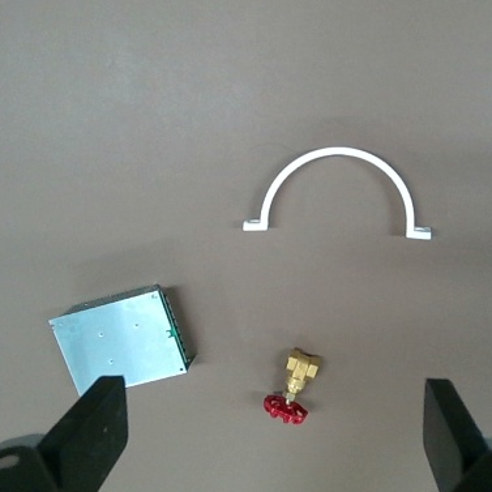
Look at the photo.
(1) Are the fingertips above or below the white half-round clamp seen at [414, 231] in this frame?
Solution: In the frame, the fingertips are below the white half-round clamp seen at [414, 231].
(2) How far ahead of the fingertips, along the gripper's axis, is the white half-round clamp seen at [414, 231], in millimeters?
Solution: Estimated 364 mm.
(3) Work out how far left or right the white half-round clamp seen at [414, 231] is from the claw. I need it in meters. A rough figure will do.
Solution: Maybe 0.12 m right.
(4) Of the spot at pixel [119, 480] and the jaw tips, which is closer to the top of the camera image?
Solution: The jaw tips are nearer the top of the camera image than the spot at pixel [119, 480].
